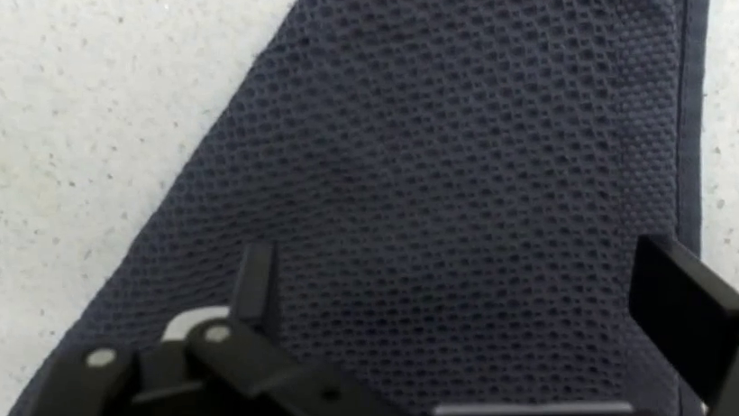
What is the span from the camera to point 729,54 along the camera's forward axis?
20.7 centimetres

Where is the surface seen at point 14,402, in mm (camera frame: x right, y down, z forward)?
(-154, 85, 280)

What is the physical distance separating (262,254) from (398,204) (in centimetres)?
8.0

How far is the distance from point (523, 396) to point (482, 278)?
0.149 ft

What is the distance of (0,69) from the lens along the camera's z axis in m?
0.247

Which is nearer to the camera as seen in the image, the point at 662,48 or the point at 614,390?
the point at 662,48

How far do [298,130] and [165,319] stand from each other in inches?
3.36

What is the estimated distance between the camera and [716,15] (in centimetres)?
20.5

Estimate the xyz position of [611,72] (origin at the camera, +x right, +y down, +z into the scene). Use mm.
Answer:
(74, -42, 206)

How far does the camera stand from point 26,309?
271 millimetres

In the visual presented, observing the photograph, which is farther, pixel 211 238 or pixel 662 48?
pixel 211 238

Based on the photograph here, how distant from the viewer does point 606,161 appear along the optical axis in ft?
0.694

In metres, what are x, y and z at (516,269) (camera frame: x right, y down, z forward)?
(0.049, 0.020, 0.224)

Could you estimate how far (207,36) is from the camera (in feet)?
0.759

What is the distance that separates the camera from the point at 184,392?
105 mm

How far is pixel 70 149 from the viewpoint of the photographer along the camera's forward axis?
25.1 centimetres

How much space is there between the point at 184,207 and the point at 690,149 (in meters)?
0.165

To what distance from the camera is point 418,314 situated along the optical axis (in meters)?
0.233

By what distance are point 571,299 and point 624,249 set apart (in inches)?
0.92
